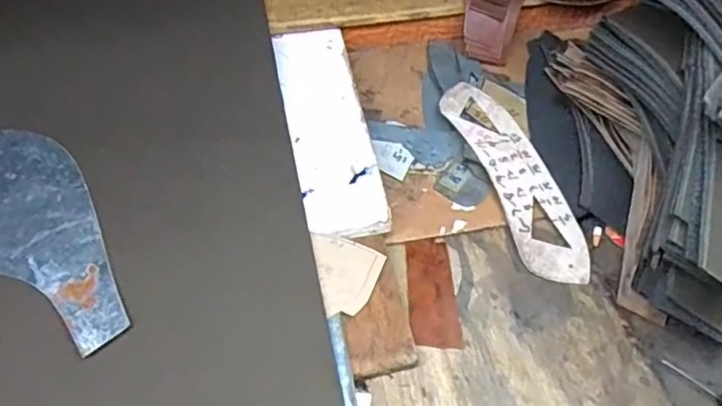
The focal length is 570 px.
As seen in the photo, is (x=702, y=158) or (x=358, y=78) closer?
(x=702, y=158)

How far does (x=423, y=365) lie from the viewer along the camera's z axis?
52.3cm

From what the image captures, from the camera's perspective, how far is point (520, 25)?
0.807 m

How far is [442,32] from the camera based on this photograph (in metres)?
0.803

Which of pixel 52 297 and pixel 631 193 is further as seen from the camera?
pixel 631 193

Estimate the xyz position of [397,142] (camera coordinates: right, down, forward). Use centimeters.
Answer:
(4.4, -7.2, 68.1)

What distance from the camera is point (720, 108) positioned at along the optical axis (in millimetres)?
408

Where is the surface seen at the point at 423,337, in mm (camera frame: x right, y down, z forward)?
(59, 127, 536)

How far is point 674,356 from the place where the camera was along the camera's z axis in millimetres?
556

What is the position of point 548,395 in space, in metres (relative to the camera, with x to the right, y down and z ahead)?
(0.167, 0.172, 0.505)

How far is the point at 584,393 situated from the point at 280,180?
1.223ft

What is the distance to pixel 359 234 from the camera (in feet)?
1.867

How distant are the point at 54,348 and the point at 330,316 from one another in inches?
11.02

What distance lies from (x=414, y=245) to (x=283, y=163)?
0.173 m

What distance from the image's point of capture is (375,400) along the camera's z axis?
50.6 centimetres

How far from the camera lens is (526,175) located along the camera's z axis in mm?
636

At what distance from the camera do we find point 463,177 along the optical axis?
651 mm

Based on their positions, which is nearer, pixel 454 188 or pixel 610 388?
pixel 610 388

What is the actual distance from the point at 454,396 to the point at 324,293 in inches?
5.83

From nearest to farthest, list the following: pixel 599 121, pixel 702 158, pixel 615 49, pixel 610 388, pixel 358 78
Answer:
1. pixel 702 158
2. pixel 610 388
3. pixel 615 49
4. pixel 599 121
5. pixel 358 78

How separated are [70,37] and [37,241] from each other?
0.832 feet

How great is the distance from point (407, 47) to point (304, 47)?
157 millimetres

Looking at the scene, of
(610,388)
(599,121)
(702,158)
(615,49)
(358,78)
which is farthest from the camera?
(358,78)
